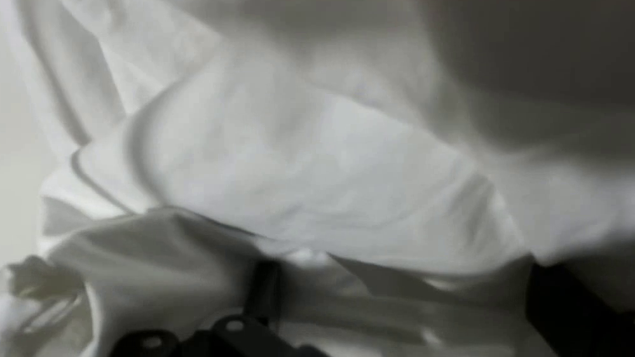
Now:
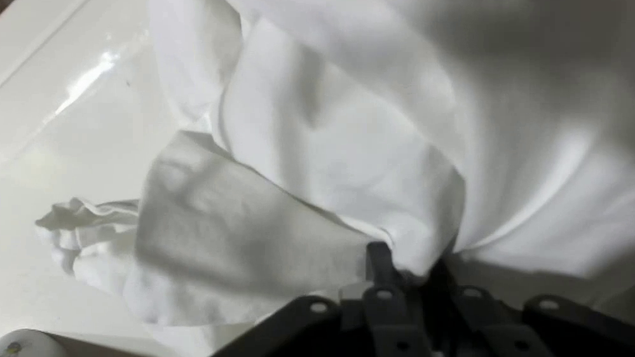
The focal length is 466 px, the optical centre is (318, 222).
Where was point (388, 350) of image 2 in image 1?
on the gripper
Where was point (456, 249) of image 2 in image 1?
moved
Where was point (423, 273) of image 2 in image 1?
moved
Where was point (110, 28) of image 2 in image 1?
out of view
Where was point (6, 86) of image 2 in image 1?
out of view
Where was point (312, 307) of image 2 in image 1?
on the gripper
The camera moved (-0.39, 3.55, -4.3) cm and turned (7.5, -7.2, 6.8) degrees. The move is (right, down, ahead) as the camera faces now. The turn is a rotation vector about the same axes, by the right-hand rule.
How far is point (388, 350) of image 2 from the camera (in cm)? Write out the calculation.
In image 1: it moves with the camera, so can't triangulate
Depth: about 9.8 cm
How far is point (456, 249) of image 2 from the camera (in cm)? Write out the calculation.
In image 1: it moved, so can't triangulate
Depth: about 14.5 cm
